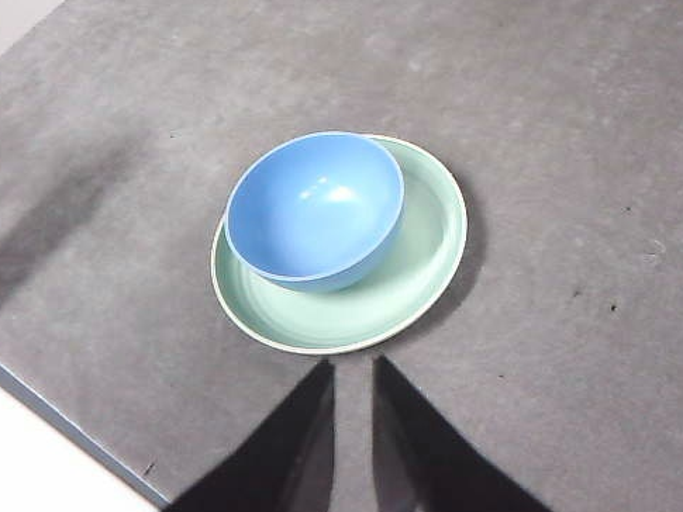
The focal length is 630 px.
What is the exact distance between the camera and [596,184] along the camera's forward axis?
472 mm

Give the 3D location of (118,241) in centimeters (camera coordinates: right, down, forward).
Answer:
(-19.6, -1.3, 56.4)

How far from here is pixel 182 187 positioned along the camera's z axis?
581 millimetres

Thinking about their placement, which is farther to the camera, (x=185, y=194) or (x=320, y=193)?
(x=185, y=194)

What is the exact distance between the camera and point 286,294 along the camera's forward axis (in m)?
0.486

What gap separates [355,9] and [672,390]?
0.480 meters

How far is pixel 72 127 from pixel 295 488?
0.671 m

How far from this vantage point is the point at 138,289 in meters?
0.529

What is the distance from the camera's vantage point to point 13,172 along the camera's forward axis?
65.2cm

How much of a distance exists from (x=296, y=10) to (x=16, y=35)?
1022mm

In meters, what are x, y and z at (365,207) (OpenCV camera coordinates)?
(0.019, -0.038, 0.496)

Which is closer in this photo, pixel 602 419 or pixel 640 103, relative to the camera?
pixel 602 419

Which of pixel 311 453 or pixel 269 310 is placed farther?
pixel 269 310

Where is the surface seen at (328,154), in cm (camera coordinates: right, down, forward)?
(-1.0, -8.0, 49.5)

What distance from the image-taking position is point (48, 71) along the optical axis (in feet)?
2.426

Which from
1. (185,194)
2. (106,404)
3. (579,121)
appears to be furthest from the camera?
(185,194)

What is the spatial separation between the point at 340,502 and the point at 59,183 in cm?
42.0

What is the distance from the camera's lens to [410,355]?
0.436 meters

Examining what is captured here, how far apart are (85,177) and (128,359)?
218 millimetres

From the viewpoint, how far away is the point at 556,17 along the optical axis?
58.2 cm

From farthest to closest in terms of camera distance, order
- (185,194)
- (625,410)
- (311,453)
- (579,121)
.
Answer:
(185,194), (579,121), (625,410), (311,453)

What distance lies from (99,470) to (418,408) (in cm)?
41.0

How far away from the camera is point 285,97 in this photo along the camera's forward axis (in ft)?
2.015
